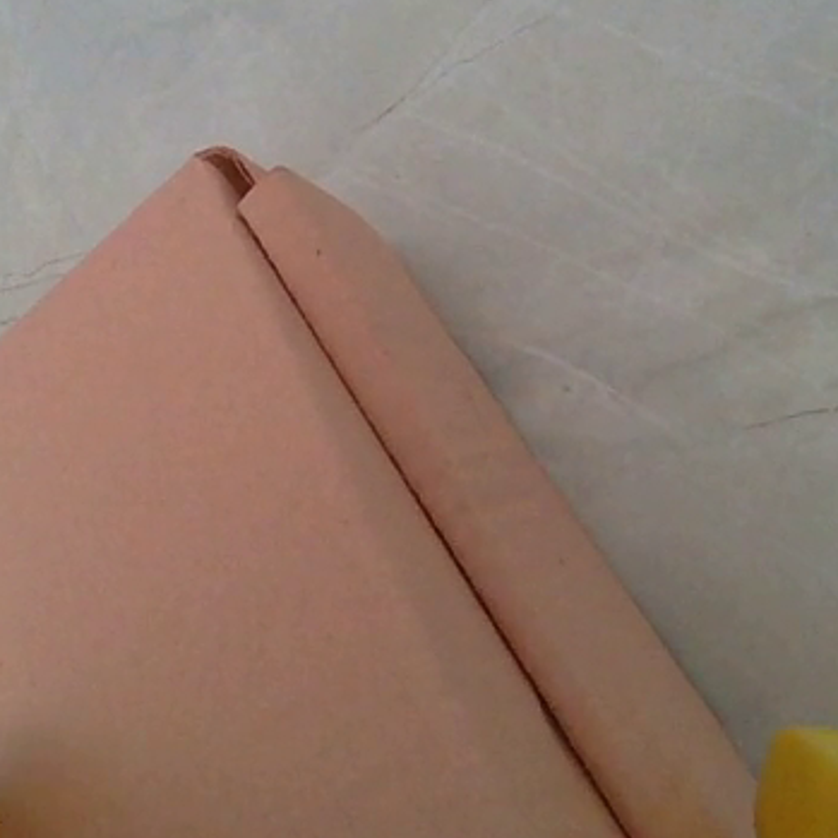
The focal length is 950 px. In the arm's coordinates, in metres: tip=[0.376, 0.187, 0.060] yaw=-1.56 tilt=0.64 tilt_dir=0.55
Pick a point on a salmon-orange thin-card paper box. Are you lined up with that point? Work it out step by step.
Salmon-orange thin-card paper box: at (147, 565)
Spot straight below the gripper: (361, 781)
Error right in the image ≈ -0.020 m
Error up in the image ≈ 0.022 m
Image right, in the arm's axes = (cos(yaw), sin(yaw)) = (cos(-1.56), sin(-1.56)) = (0.011, -1.000)
Image up, in the arm's axes = (-sin(yaw), cos(yaw)) = (1.000, 0.011)
Move = error right * image right + error up * image up = -0.020 * (0.011, -1.000) + 0.022 * (1.000, 0.011) = (0.022, 0.020) m
Goal = tip + move = (0.376, 0.187) + (0.022, 0.020) = (0.398, 0.207) m
Length of the move = sqrt(0.022^2 + 0.020^2) = 0.030 m
Lined up (within 0.02 m)? 0.030 >= 0.02, so no
